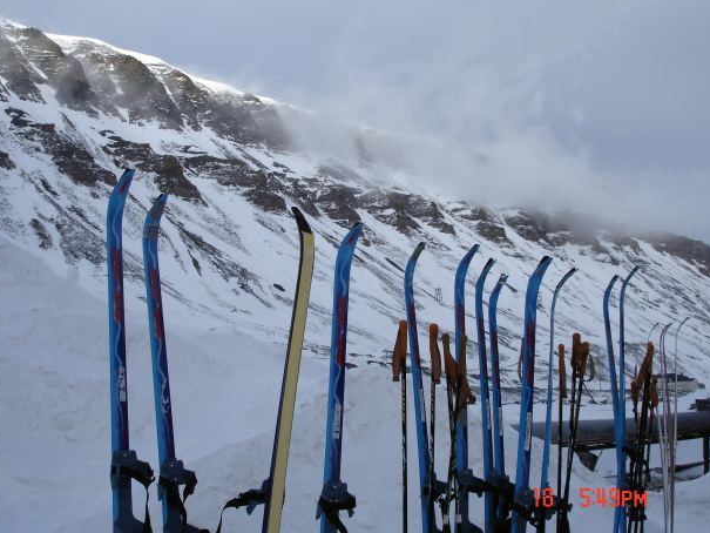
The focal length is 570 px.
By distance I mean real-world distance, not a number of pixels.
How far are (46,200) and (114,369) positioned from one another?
57.8m

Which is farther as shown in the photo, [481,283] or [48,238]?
[48,238]

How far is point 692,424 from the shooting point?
1552cm

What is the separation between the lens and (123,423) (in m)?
3.84

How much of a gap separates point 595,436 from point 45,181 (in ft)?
195

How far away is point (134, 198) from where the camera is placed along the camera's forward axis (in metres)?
63.6

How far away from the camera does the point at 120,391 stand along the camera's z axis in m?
3.89

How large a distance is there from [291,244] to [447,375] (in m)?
67.6

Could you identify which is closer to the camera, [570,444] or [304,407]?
[570,444]

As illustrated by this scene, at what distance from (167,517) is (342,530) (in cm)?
116

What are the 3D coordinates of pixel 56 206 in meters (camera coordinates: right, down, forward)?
(-28.35, -5.75, 53.33)

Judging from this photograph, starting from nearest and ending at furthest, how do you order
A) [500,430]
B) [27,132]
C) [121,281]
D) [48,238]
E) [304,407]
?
[121,281] → [500,430] → [304,407] → [48,238] → [27,132]

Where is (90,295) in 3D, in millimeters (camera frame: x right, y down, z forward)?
(-7855, 855, 16742)

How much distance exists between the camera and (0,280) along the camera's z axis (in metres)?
15.2

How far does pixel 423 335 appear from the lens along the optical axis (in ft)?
182

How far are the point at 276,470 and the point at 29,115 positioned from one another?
279 ft

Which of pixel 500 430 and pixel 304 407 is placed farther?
pixel 304 407

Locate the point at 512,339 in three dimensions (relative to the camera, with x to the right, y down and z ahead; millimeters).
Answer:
(16991, 7921, 61452)

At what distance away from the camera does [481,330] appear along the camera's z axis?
566cm

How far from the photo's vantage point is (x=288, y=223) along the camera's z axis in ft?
257

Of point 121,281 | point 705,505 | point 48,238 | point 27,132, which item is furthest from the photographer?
point 27,132

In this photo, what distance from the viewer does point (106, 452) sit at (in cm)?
961

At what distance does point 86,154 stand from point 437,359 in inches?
2882
